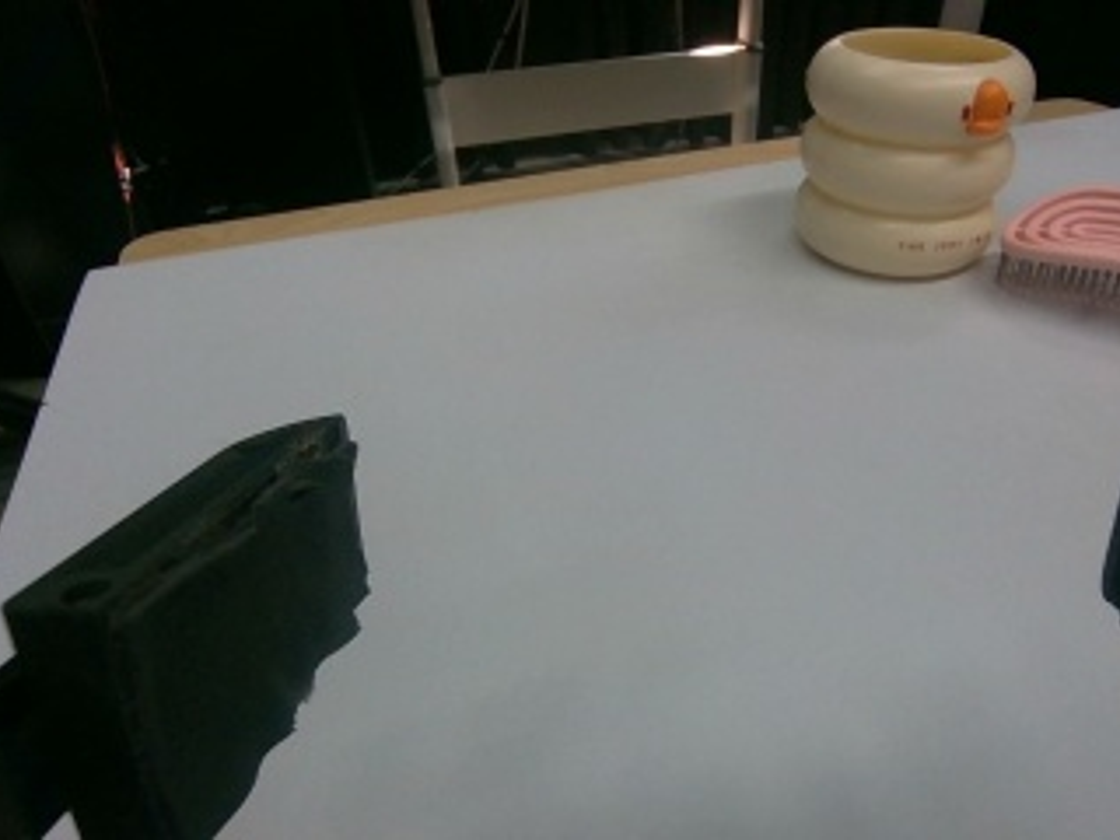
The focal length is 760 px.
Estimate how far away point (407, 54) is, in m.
1.658
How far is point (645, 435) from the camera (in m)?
0.279
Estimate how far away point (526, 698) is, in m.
0.194
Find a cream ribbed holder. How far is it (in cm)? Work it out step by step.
Position in the image: (915, 92)
Endpoints: (804, 143), (1013, 160)
Apparent size = sqrt((1013 - 804)**2 + (160 - 143)**2) = 210 px
Real size ~ 9.6 cm
Distance = focal length * real size / apparent size = 760 * 9.6 / 210 = 34.7 cm
